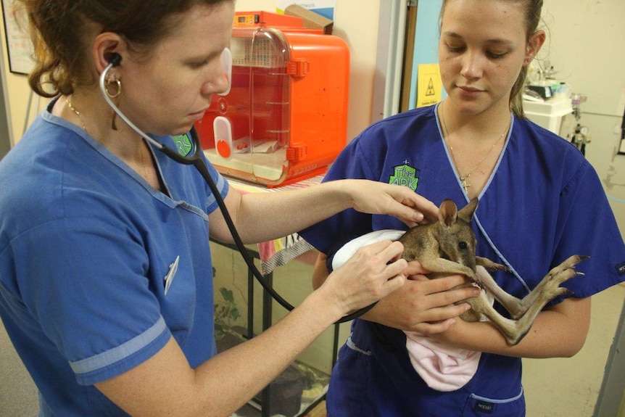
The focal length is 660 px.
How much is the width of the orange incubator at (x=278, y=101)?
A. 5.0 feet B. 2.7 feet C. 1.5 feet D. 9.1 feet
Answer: C
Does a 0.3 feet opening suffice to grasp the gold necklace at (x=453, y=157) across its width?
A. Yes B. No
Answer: B
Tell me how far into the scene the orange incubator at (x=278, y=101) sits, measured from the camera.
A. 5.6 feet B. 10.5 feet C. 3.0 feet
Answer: A
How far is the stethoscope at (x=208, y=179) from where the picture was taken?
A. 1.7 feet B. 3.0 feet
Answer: B
